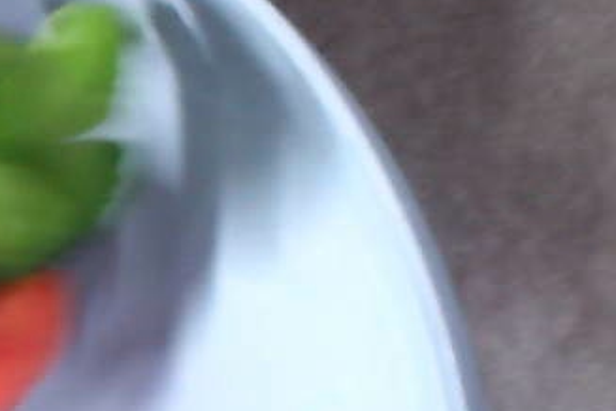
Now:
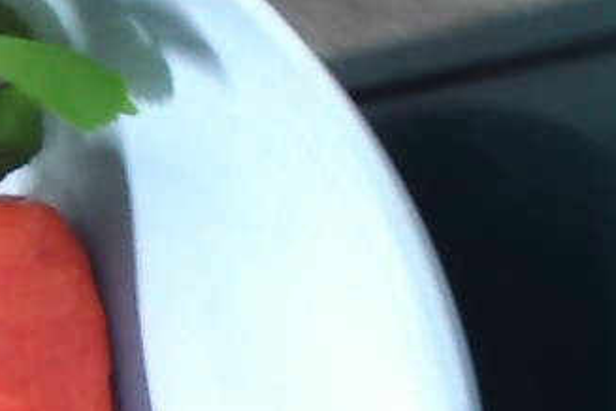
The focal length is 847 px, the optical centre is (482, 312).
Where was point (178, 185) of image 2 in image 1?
out of view
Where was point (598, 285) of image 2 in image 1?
out of view
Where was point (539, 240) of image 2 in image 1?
out of view
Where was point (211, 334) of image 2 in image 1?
out of view
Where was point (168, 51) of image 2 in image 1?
out of view
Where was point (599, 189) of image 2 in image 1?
out of view
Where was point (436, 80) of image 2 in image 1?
out of view
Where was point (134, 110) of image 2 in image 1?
out of view
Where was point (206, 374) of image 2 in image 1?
out of view
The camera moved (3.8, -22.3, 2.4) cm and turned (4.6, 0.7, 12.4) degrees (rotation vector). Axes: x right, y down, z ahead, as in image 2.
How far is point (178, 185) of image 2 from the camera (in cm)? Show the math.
Match in image 1: out of view, so can't triangulate
Depth by eye ~ 16.8 cm
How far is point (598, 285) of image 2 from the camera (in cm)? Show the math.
Match in image 1: out of view, so can't triangulate
Depth by eye ~ 16.8 cm
